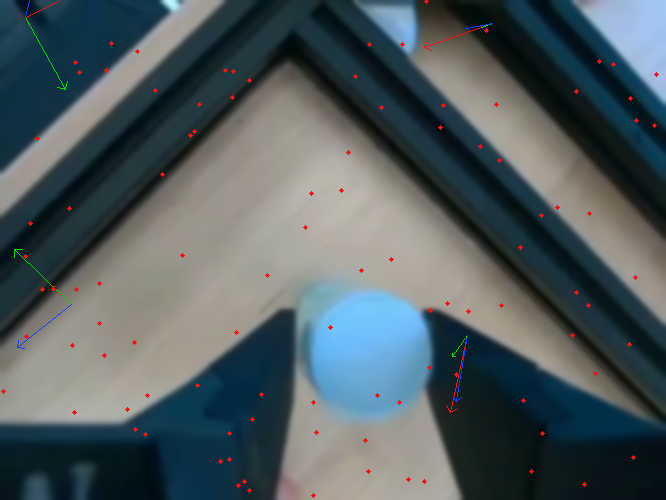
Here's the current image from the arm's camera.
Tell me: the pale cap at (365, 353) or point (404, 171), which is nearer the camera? the pale cap at (365, 353)
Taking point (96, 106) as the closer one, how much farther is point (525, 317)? 0.030 m
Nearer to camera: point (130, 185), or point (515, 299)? point (130, 185)
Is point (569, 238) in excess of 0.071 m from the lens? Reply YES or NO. YES
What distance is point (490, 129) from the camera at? 0.160 m
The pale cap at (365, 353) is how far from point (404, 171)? 0.082 m
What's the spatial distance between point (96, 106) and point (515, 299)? 0.153 m
